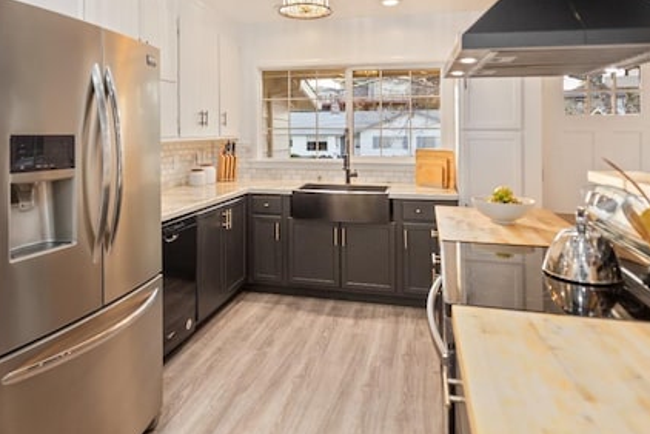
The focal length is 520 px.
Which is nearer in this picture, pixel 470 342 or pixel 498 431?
pixel 498 431

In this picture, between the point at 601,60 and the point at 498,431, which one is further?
the point at 601,60

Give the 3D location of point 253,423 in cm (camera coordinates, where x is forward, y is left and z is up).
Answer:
(237, 34, -96)

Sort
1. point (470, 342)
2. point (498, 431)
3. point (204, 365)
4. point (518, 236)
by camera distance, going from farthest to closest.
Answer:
point (204, 365) > point (518, 236) > point (470, 342) > point (498, 431)

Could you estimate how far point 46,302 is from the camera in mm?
1542

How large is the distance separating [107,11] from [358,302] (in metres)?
2.75

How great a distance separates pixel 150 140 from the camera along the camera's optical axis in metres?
2.14

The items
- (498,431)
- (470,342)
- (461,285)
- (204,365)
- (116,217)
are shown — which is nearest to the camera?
(498,431)

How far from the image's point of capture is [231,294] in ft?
13.3

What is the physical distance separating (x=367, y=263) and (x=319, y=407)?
1712mm

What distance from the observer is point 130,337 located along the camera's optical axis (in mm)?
1997

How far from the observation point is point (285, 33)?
15.7 feet

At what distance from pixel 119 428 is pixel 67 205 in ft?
2.90

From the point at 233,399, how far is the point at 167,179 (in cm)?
210

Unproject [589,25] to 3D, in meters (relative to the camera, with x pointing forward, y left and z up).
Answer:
(1.49, -0.74, 0.54)

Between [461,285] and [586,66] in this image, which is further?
[586,66]

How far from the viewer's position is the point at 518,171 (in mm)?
4229

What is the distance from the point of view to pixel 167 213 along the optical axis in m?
2.93

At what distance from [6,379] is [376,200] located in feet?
9.76

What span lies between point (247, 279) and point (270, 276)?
0.21 meters

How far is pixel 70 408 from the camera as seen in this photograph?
1650 mm

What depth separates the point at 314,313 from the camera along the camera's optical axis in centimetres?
398

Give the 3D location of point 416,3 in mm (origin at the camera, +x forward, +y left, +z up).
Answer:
(4152, -718, 1683)
